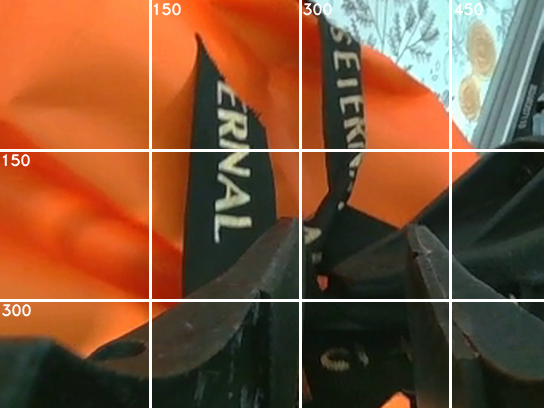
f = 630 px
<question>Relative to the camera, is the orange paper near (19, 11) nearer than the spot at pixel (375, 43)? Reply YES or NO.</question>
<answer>YES</answer>
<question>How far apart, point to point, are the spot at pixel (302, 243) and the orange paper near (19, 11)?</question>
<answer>Straight line: 0.087 metres.</answer>
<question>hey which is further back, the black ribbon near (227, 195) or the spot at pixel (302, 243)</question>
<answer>That would be the black ribbon near (227, 195).</answer>
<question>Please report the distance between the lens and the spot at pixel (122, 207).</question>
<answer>That's 0.171 metres.</answer>
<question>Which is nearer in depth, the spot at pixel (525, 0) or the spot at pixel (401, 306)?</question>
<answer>The spot at pixel (401, 306), by the look of it.</answer>
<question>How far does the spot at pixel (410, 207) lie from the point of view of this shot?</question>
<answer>Depth: 0.219 metres.</answer>
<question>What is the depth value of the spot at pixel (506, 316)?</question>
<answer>0.086 metres or so.</answer>
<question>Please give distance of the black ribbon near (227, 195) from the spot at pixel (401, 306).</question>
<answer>I get 0.055 metres.</answer>
